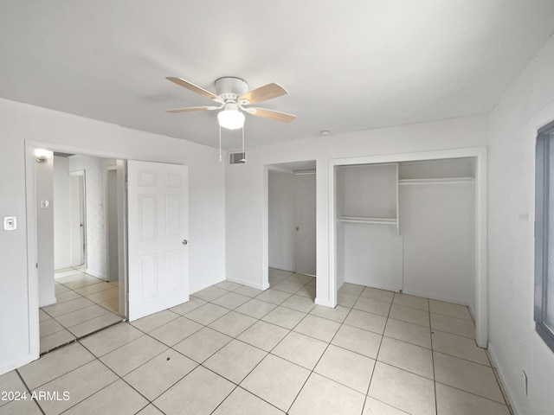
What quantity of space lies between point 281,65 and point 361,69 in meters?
0.56

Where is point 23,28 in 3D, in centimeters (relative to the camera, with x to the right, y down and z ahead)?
(-132, -94, 121)

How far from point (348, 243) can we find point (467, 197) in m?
1.86

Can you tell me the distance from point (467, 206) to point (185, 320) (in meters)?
4.16

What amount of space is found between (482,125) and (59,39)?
355 cm

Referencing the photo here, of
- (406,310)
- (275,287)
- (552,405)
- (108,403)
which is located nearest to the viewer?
(552,405)

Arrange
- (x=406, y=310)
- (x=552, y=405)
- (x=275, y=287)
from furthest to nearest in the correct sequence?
(x=275, y=287) → (x=406, y=310) → (x=552, y=405)

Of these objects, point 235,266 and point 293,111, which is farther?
point 235,266

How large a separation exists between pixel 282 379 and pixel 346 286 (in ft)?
7.95

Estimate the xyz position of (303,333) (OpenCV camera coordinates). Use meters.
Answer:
(0.31, 1.48, 2.72)

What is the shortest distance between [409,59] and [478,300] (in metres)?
2.53

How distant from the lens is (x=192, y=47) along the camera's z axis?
1.36 metres

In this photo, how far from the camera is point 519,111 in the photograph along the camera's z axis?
5.52 ft

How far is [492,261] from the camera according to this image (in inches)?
88.3

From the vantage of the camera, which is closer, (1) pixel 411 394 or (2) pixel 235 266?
(1) pixel 411 394

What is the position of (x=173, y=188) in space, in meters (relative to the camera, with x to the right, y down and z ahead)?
(-1.50, -0.27, 3.35)

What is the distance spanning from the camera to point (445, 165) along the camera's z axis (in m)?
3.46

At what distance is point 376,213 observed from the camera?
3947 mm

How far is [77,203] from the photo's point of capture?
5043 millimetres

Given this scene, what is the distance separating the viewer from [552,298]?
134cm

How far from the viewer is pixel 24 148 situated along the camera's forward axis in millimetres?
2195

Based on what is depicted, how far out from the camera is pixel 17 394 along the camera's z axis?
72.8 inches

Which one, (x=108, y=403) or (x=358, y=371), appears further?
(x=358, y=371)
